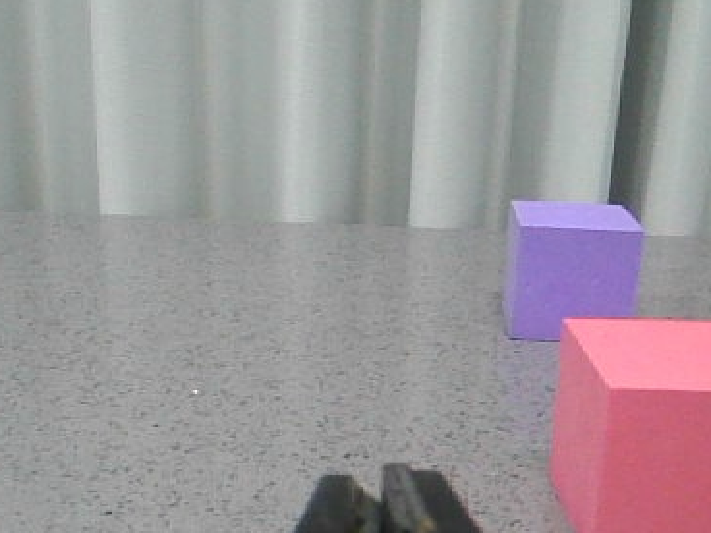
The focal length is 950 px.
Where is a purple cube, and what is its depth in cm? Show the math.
Pixel: (574, 252)
Edges: (508, 269), (639, 274)
Apparent size = sqrt((639 - 508)^2 + (274 - 269)^2) = 131 px
True size: about 6.4 cm
Distance = focal length * true size / apparent size = 950 * 6.4 / 131 = 46.4 cm
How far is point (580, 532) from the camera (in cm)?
30.0
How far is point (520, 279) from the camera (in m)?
0.470
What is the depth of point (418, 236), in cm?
67.1
